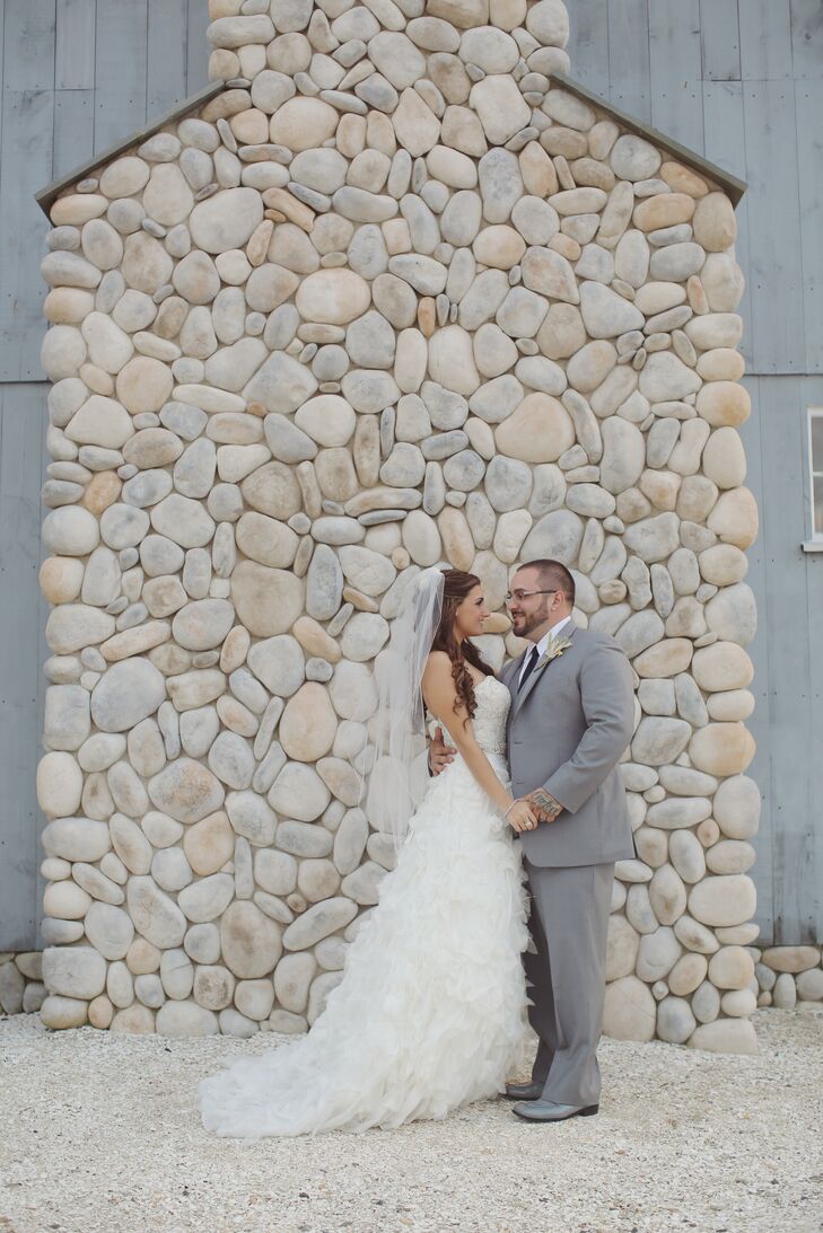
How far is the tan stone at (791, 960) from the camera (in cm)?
556.6
